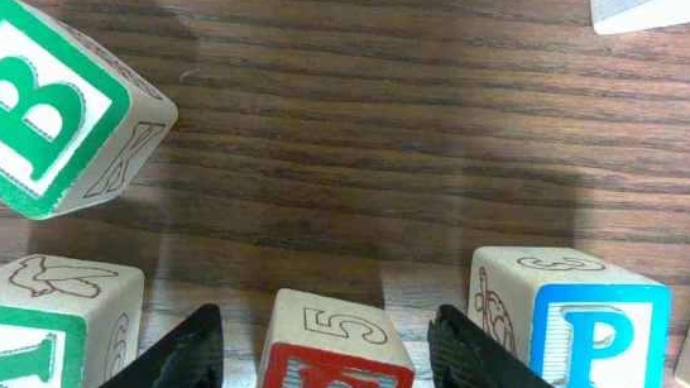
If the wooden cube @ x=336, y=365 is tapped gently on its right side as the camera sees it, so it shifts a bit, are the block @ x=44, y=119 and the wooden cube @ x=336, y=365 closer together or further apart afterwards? Closer together
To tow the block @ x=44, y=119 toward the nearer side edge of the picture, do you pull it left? Yes
